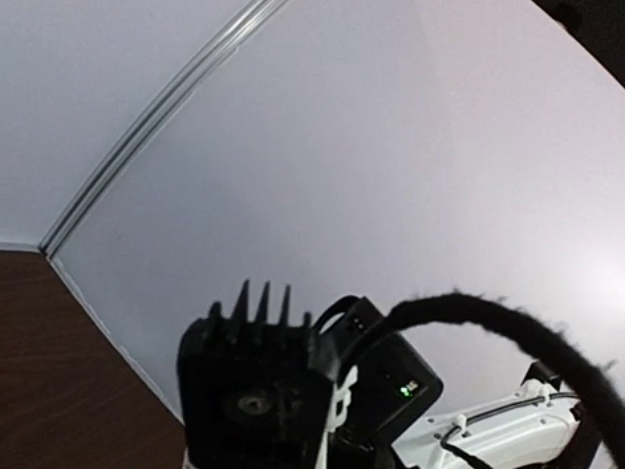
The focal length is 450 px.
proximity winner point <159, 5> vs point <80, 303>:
Point <159, 5>.
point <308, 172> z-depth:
71 cm.
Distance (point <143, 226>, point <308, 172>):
30 cm.
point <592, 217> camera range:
65 cm.
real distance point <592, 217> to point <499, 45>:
33 cm.
